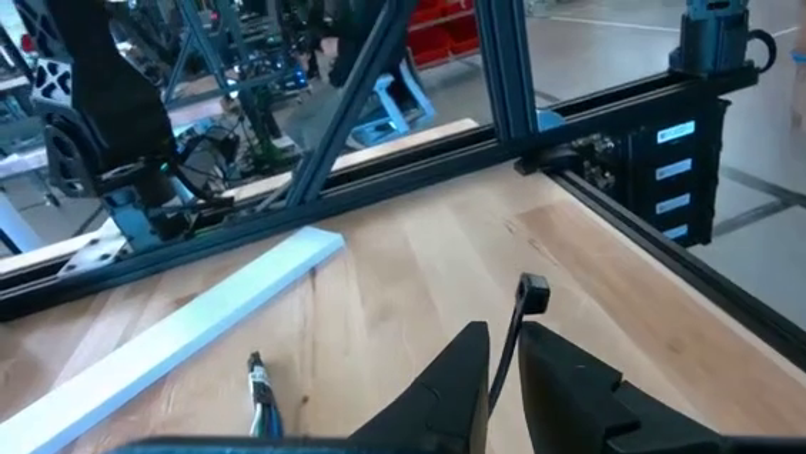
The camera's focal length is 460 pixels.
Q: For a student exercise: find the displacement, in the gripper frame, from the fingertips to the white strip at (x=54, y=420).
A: Left: 25.0 centimeters, down: 12.6 centimeters, forward: 12.5 centimeters.
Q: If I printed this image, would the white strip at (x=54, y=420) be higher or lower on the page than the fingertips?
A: Lower.
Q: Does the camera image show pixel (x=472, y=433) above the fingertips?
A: No.
